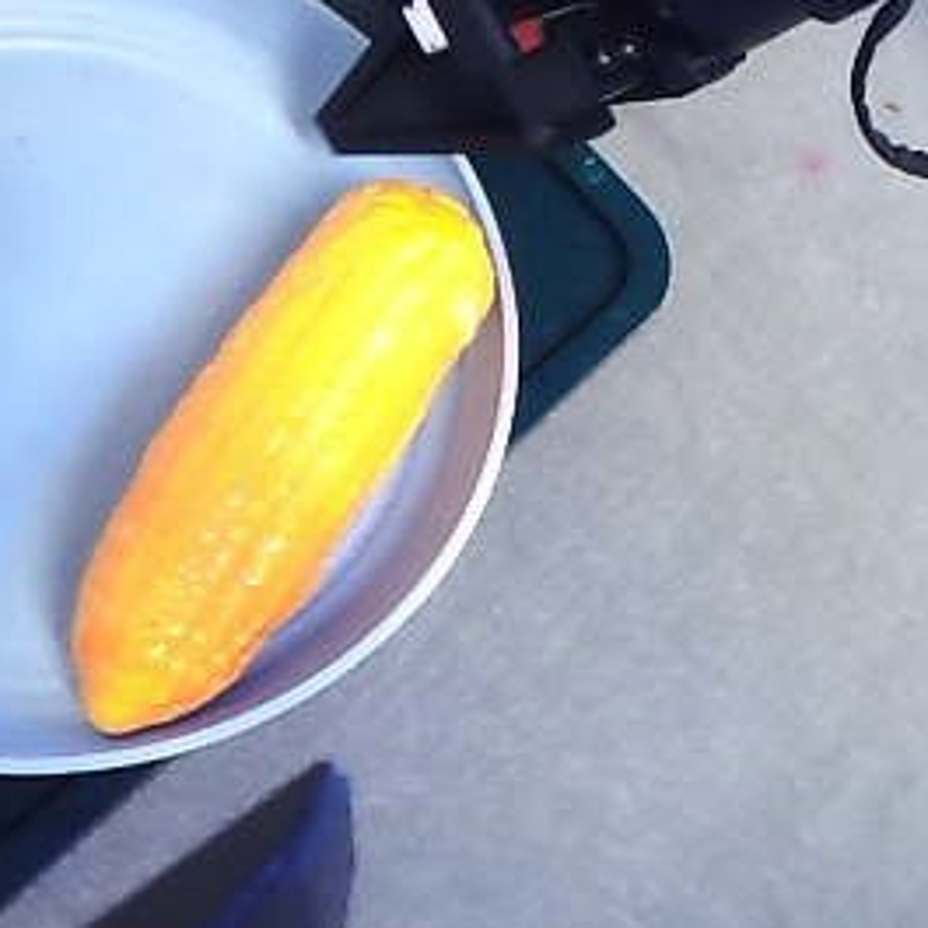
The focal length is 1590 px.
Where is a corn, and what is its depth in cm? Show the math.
Location: (316, 390)
Edge pixels: (102, 725), (435, 194)
Size in pixels = sqrt((435 - 102)^2 + (725 - 194)^2) = 627 px
Real size ≈ 13.6 cm
Depth = focal length * real size / size in pixels = 1590 * 13.6 / 627 = 34.5 cm
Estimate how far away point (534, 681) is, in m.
0.39
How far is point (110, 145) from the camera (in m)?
0.39
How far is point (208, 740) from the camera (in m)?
0.33
